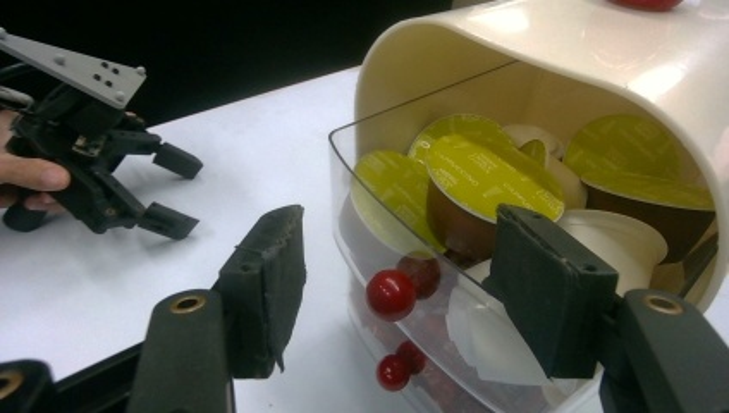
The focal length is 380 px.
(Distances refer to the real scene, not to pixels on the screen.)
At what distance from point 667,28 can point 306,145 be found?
352 mm

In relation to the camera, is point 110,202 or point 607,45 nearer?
point 607,45

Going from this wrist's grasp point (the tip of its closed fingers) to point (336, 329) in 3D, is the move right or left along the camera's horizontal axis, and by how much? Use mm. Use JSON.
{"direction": "left", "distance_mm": 28}

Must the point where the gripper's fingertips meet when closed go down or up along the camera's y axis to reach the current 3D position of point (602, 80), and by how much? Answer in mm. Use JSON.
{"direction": "up", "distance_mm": 34}

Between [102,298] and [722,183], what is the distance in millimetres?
332

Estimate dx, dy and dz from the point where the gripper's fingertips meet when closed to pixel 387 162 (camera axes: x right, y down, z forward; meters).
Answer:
(0.002, -0.027, 0.059)

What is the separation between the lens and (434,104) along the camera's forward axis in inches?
7.11

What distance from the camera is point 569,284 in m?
0.070

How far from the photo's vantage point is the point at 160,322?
2.39 inches

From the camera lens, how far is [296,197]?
36.1 centimetres

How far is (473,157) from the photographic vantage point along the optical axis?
6.83 inches

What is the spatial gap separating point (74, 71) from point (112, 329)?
17.0cm

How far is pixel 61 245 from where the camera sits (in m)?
0.301

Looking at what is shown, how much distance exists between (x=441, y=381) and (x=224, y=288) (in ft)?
0.480

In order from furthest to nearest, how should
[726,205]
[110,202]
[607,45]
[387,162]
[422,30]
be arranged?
1. [110,202]
2. [387,162]
3. [422,30]
4. [607,45]
5. [726,205]

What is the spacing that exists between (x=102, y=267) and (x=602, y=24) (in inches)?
13.41

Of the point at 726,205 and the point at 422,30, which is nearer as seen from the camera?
the point at 726,205

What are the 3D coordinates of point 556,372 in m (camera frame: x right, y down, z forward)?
(0.039, 0.033, 0.075)

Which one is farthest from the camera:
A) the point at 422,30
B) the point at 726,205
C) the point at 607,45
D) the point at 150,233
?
the point at 150,233

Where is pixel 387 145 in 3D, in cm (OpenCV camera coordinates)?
(1.1, -2.9, 17.6)

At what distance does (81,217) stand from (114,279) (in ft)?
0.174

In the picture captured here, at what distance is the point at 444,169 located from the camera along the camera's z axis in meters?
0.169

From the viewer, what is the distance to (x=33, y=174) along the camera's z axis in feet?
0.781

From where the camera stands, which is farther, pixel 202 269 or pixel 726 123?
pixel 202 269

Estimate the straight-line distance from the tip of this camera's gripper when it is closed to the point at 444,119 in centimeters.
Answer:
9.6

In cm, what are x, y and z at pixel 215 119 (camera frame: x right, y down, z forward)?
(-18.0, -10.5, 45.3)

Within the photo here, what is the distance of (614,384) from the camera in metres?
0.066
